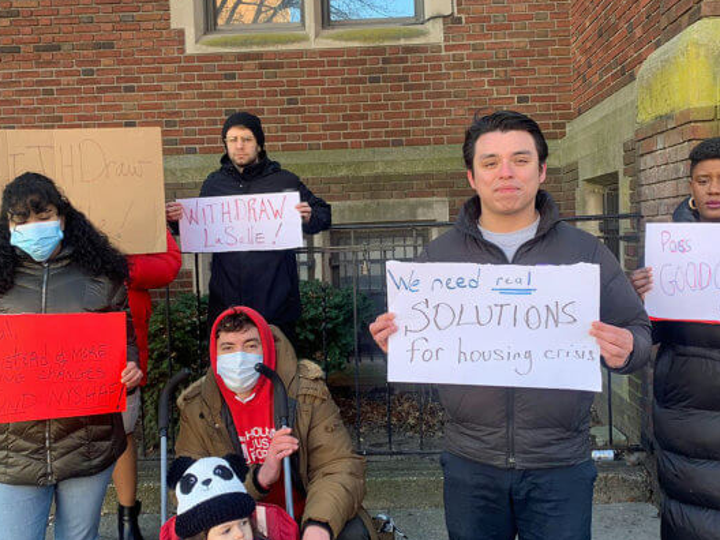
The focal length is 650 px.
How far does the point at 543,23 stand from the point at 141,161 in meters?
4.22

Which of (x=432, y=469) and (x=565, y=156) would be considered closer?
(x=432, y=469)

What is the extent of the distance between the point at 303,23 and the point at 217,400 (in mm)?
4624

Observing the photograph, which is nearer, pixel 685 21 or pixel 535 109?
pixel 685 21

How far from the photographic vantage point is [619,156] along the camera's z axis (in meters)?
4.75

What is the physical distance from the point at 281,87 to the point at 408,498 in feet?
12.5

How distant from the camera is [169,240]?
3.37m

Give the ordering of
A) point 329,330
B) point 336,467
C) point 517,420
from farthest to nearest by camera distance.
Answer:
point 329,330 > point 336,467 > point 517,420

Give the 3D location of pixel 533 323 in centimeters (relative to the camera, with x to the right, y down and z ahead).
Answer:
(52, 16, 195)

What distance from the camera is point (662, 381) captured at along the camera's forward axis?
2497 millimetres

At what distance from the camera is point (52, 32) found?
19.6 feet

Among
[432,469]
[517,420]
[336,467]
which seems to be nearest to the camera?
[517,420]

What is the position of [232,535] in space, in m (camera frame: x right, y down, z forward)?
(-0.38, 0.79, 1.98)

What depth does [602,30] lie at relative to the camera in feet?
16.5

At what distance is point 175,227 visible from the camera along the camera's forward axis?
3.59 meters

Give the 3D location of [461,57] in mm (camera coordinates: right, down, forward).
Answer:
(928, -1935, 5920)

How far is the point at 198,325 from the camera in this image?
4187 mm

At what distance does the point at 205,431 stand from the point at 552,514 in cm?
130

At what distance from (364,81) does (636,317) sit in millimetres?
4490

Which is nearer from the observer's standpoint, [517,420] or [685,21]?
[517,420]

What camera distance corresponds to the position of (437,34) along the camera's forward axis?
232 inches

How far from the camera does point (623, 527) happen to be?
11.7 ft

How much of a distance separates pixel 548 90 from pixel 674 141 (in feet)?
9.17
